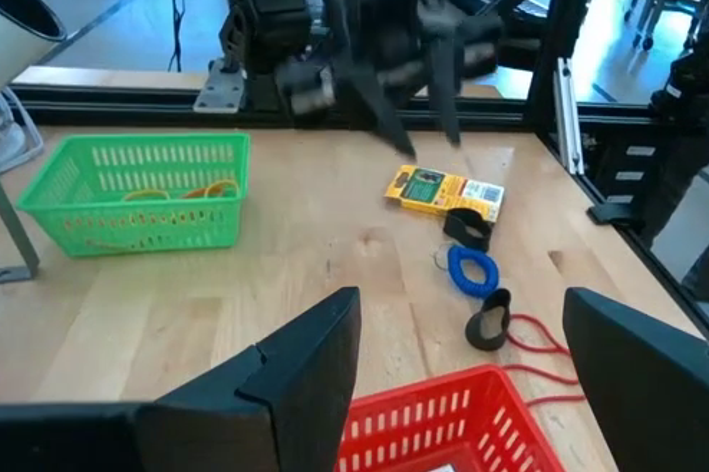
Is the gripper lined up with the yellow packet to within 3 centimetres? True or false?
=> false
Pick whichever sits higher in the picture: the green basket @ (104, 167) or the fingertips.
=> In the picture, the green basket @ (104, 167) appears higher than the fingertips.
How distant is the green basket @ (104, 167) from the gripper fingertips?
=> Distance from the claw tips to the green basket is estimated at 43.5 centimetres.
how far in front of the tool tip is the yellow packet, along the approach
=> Ignoring sideways offset, the yellow packet is ahead of the fingertips along the gripper's axis by 36.5 centimetres.
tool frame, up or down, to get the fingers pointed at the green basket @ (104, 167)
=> To aim directly at the green basket @ (104, 167), the end effector must shift, in its own frame, down.
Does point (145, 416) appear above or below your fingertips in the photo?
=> Point (145, 416) appears below the fingertips in the photo.
